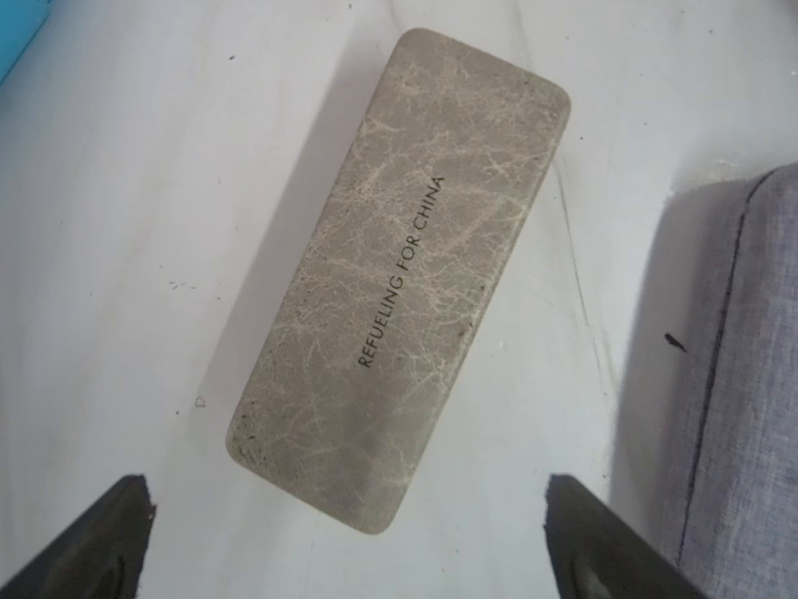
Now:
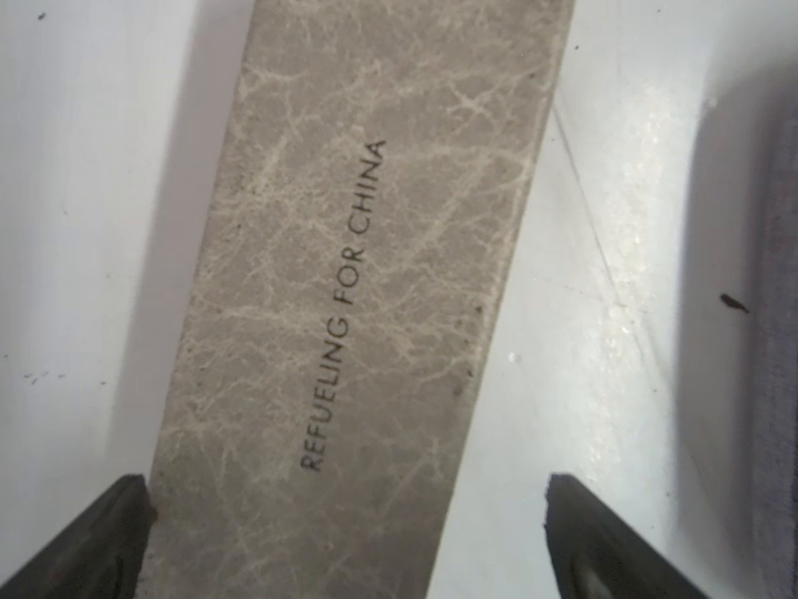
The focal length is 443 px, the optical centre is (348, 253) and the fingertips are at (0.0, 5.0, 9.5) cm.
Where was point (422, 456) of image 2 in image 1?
[434, 370]
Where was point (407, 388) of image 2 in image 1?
[431, 326]
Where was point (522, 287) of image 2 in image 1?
[518, 295]
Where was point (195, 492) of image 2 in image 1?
[289, 367]
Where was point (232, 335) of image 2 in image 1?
[331, 274]
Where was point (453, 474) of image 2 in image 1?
[450, 384]
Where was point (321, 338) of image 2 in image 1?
[384, 287]
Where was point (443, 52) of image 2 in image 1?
[487, 134]
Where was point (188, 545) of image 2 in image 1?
[278, 399]
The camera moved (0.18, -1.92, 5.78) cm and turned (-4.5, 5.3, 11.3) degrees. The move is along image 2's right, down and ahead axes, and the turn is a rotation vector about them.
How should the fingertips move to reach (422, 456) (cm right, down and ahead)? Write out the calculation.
In image 1: (434, 370)
Lens distortion: small
Corrected for the turn = (434, 370) rotated by (4.5, -5.3, -11.3) degrees = (408, 318)
Parallax in y = 318 - 456 = -138 px
Pixels from centre = 318 - 253 = 65 px
Depth = (focal length * move down - pixels from centre * move ahead) / parallax = (443 * (-1.92) - 65 * 5.78) / (-138) = (-850.56 - 375.7) / (-138) = -1226.26 / (-138) = 8.9 cm
Right of the camera ≈ 1.5 cm
Down from the camera ≈ 3.8 cm
Offset = (right, down, depth) - fingertips = (1.5, 3.8, 8.9) - (0.0, 5.0, 9.5) = (1.5, -1.2, -0.6) cm
Would closing now pinch that exact spot? maybe
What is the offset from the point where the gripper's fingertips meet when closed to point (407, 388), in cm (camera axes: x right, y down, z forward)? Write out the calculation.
In image 1: (431, 326)
Lens distortion: small
Corrected for the turn = (431, 326) rotated by (4.5, -5.3, -11.3) degrees = (398, 277)
Parallax in y = 277 - 388 = -111 px
Pixels from centre = 277 - 253 = 24 px
Depth = (focal length * move down - pixels from centre * move ahead) / parallax = (443 * (-1.92) - 24 * 5.78) / (-111) = (-850.56 - 138.72) / (-111) = -989.28 / (-111) = 8.9 cm
Right of the camera = (x - centre x) * depth / focal length = (407 - 348) * 8.9 / 443 = 1.2 cm
Down from the camera = (y - centre y) * depth / focal length = (388 - 253) * 8.9 / 443 = 2.7 cm
Offset = (right, down, depth) - fingertips = (1.2, 2.7, 8.9) - (0.0, 5.0, 9.5) = (1.2, -2.3, -0.6) cm
Would closing now pinch that exact spot? no
